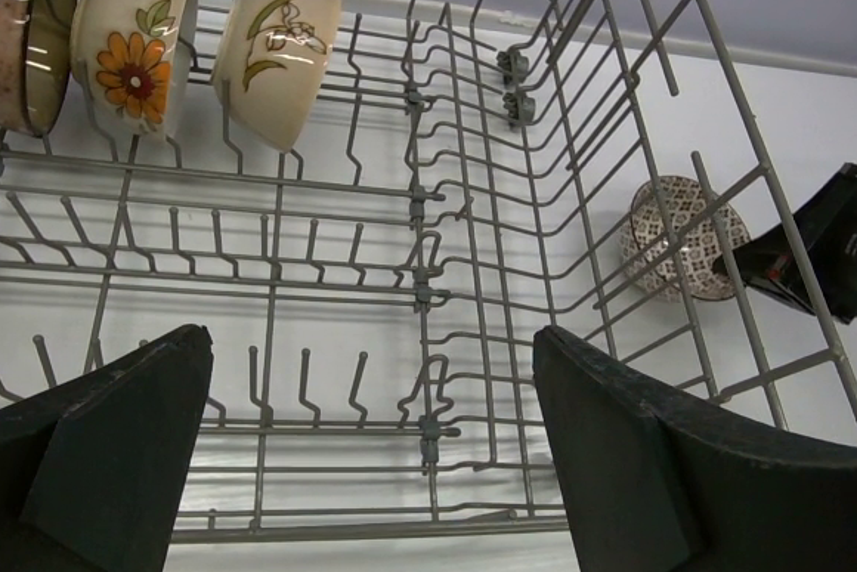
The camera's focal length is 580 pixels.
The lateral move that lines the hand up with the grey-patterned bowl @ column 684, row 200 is 262mm right.
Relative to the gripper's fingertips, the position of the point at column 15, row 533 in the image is lower.
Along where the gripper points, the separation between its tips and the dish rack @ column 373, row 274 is 195mm.
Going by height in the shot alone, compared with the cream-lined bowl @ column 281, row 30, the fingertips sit lower.
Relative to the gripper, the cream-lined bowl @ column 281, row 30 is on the left.
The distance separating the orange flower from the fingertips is 286mm.
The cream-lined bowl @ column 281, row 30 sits 353mm from the camera.
